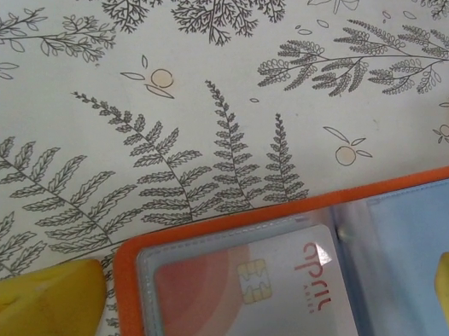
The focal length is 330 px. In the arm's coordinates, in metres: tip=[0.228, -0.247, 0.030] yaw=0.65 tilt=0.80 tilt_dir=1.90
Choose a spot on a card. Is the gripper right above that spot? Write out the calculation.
Card: at (265, 297)
Going straight down, the gripper lands at: (263, 271)
Offset right in the image ≈ 0.000 m
Offset up in the image ≈ -0.008 m
Image right, in the arm's axes = (cos(yaw), sin(yaw)) = (cos(0.65), sin(0.65)) = (0.796, 0.605)
Image up, in the arm's axes = (-sin(yaw), cos(yaw)) = (-0.605, 0.796)
Move = offset right · image right + offset up · image up = 0.000 · (0.796, 0.605) + (-0.008) · (-0.605, 0.796) = (0.005, -0.006) m
Target = tip + move = (0.228, -0.247) + (0.005, -0.006) = (0.233, -0.253) m
Length of the move = √(0.005² + (-0.006)²) = 0.008 m
Lined up (within 0.02 m)? 0.008 < 0.02, so yes
